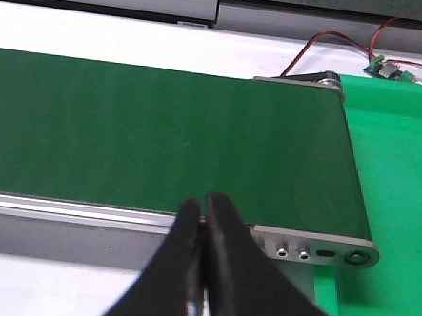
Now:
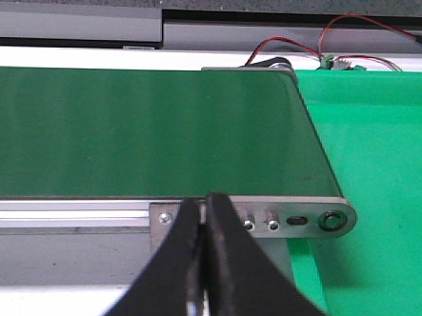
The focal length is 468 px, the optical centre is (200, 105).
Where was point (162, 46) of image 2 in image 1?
[215, 24]
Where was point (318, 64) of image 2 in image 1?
[367, 63]
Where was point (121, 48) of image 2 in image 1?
[175, 23]
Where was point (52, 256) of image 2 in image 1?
[110, 247]
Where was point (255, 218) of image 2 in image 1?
[289, 247]
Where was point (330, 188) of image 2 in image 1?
[359, 228]
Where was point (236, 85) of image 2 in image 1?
[285, 100]
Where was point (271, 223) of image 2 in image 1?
[303, 253]
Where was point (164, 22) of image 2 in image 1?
[220, 3]
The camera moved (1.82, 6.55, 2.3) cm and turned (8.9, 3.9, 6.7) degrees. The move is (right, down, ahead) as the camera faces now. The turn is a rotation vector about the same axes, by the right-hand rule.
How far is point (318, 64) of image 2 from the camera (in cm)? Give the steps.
Same point in image 1: (367, 63)
Lens distortion: small
Without the rotation = (367, 63) rotated by (-8.9, -3.9, -6.7) degrees = (330, 119)
Disparity in y = 119 - 64 = 55 px
Pixels from centre = 119 - 105 = 14 px
Depth = (focal length × move down - pixels from centre × move ahead) / disparity = (468 × 6.55 - 14 × 2.3) / 55 = (3065.4 - 32.2) / 55 = 3033.2 / 55 = 55.1 cm
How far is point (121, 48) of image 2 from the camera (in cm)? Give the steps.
Same point in image 1: (175, 23)
Lens distortion: small
Without the rotation = (175, 23) rotated by (-8.9, -3.9, -6.7) degrees = (138, 101)
Disparity in y = 101 - 48 = 53 px
Pixels from centre = 101 - 105 = -4 px
Depth = (focal length × move down - pixels from centre × move ahead) / disparity = (468 × 6.55 - (-4) × 2.3) / 53 = (3065.4 - (-9.2)) / 53 = 3074.6 / 53 = 58.0 cm
